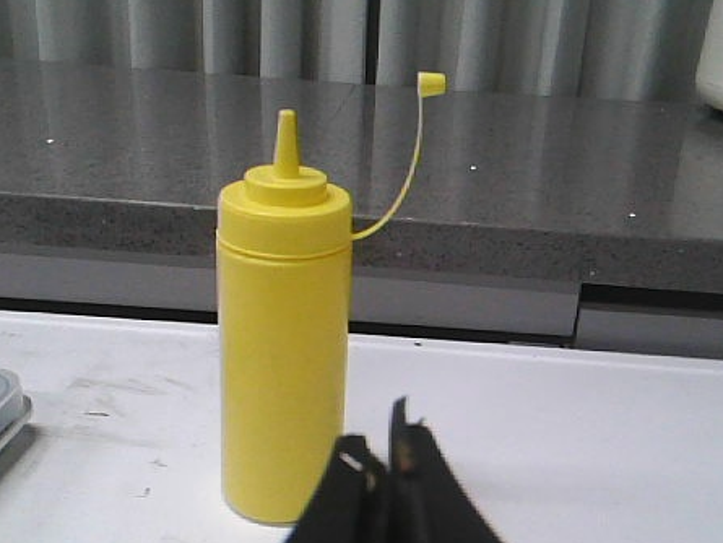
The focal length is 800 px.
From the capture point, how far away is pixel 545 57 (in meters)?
1.153

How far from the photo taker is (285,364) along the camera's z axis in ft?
1.187

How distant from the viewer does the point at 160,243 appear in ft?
1.929

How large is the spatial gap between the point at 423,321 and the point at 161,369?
197 mm

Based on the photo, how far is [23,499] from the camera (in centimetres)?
41.5

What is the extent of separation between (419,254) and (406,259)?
0.034 feet

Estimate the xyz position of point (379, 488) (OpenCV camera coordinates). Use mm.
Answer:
(2, 25, 94)

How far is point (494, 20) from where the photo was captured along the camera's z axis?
1.140m

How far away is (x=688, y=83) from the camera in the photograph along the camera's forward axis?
46.79 inches

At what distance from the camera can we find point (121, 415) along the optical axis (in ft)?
1.615

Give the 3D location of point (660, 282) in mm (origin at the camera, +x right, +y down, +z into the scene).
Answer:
(214, 8, 573)

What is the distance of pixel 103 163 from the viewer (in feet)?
2.205

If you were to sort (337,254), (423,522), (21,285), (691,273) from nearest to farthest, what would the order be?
(423,522) → (337,254) → (691,273) → (21,285)

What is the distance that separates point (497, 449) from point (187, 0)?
93.1 cm

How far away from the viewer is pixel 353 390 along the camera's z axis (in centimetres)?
53.4

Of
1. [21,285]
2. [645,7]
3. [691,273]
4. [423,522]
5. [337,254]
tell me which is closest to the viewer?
[423,522]

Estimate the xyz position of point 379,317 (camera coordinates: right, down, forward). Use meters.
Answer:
(0.014, 0.036, 0.614)

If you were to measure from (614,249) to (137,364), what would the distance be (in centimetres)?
34.3

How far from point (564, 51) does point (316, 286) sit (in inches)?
36.09

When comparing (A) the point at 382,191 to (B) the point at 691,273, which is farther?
(A) the point at 382,191

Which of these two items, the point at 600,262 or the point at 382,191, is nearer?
the point at 600,262

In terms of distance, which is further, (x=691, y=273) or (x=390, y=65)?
(x=390, y=65)

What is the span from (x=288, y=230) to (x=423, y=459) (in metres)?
0.243
